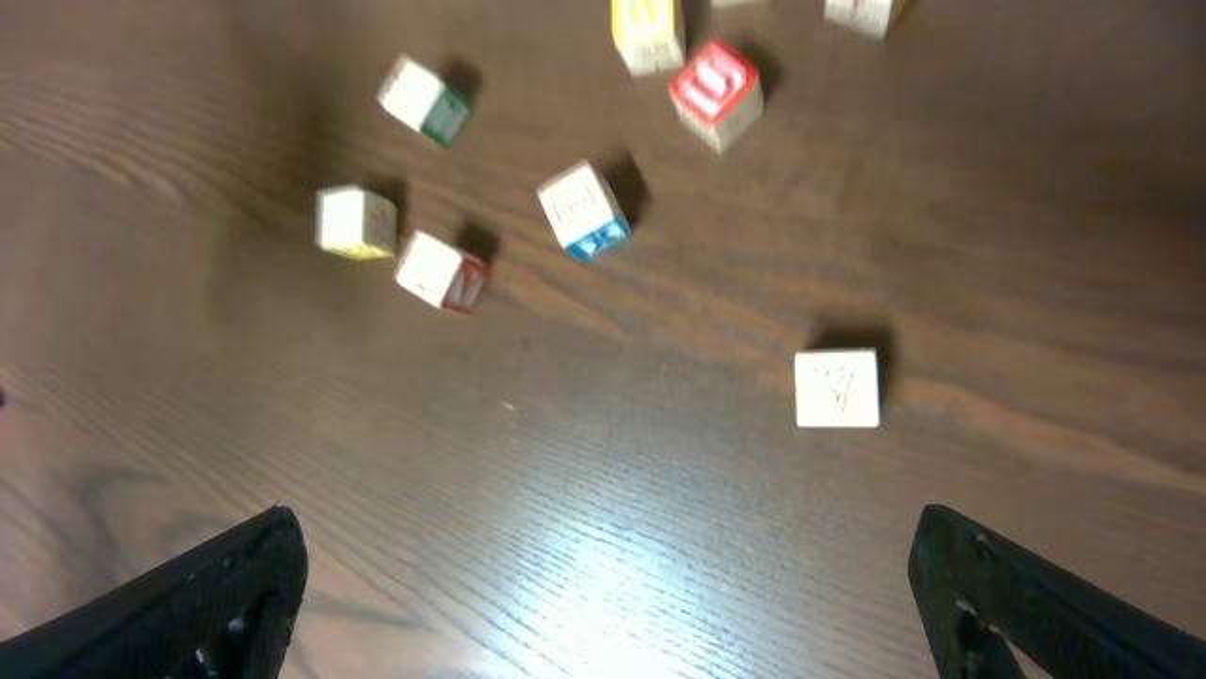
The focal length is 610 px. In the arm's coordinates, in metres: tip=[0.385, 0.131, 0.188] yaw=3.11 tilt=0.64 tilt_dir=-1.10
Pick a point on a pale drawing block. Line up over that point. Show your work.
Pale drawing block: at (835, 370)
Spot straight below the gripper: (746, 465)
Offset right in the image ≈ 0.040 m
Offset up in the image ≈ 0.041 m
Image right, in the arm's axes = (cos(yaw), sin(yaw)) = (cos(3.11), sin(3.11)) = (-1.000, 0.032)
Image up, in the arm's axes = (-sin(yaw), cos(yaw)) = (-0.032, -1.000)
Move = offset right × image right + offset up × image up = 0.040 × (-1.000, 0.032) + 0.041 × (-0.032, -1.000) = (-0.041, -0.040) m
Goal = tip + move = (0.385, 0.131) + (-0.041, -0.040) = (0.344, 0.091) m
Length of the move = √((-0.041)² + (-0.040)²) = 0.057 m
Lined up before the move (within 0.02 m)? 0.057 ≥ 0.02, so no
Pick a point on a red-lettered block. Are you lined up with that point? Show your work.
Red-lettered block: at (718, 83)
Spot straight below the gripper: (746, 465)
Offset right in the image ≈ -0.004 m
Offset up in the image ≈ 0.169 m
Image right, in the arm's axes = (cos(yaw), sin(yaw)) = (cos(3.11), sin(3.11)) = (-1.000, 0.032)
Image up, in the arm's axes = (-sin(yaw), cos(yaw)) = (-0.032, -1.000)
Move = offset right × image right + offset up × image up = -0.004 × (-1.000, 0.032) + 0.169 × (-0.032, -1.000) = (-0.001, -0.169) m
Goal = tip + move = (0.385, 0.131) + (-0.001, -0.169) = (0.384, -0.038) m
Length of the move = √((-0.001)² + (-0.169)²) = 0.169 m
Lined up (within 0.02 m)? 0.169 ≥ 0.02, so no
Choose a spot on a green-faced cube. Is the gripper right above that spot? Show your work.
Green-faced cube: at (417, 97)
Spot straight below the gripper: (746, 465)
Offset right in the image ≈ -0.165 m
Offset up in the image ≈ 0.192 m
Image right, in the arm's axes = (cos(yaw), sin(yaw)) = (cos(3.11), sin(3.11)) = (-1.000, 0.032)
Image up, in the arm's axes = (-sin(yaw), cos(yaw)) = (-0.032, -1.000)
Move = offset right × image right + offset up × image up = -0.165 × (-1.000, 0.032) + 0.192 × (-0.032, -1.000) = (0.159, -0.197) m
Goal = tip + move = (0.385, 0.131) + (0.159, -0.197) = (0.544, -0.066) m
Length of the move = √(0.159² + (-0.197)²) = 0.253 m
Lined up (within 0.02 m)? 0.253 ≥ 0.02, so no
